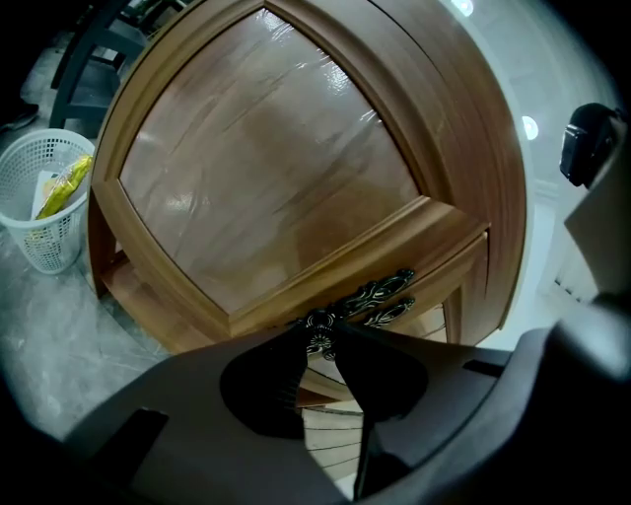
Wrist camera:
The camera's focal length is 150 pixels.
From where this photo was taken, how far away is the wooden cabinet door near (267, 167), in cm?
7.4cm

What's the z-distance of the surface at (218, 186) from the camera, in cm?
7.8cm

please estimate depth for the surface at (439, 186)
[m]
0.073m

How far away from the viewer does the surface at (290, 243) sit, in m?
0.098m

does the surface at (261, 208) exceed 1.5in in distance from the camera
yes

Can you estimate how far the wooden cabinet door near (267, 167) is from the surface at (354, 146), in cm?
4.9cm

